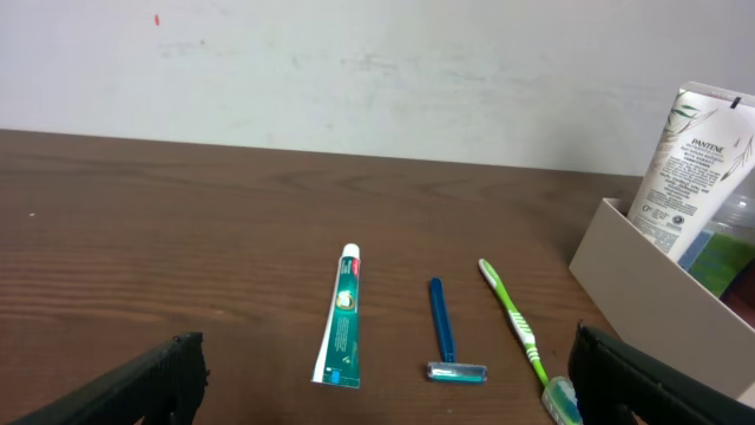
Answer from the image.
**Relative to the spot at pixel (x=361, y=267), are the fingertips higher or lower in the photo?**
Lower

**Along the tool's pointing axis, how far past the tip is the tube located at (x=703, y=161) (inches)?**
8.5 in

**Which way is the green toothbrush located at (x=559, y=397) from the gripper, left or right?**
Right

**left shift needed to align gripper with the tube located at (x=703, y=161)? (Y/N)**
N

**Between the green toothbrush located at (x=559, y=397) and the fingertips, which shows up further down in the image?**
The green toothbrush located at (x=559, y=397)

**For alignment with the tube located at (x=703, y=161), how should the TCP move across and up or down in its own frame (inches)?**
Right 10.0 in and down 0.9 in

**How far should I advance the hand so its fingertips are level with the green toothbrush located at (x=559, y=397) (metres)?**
0.111 m

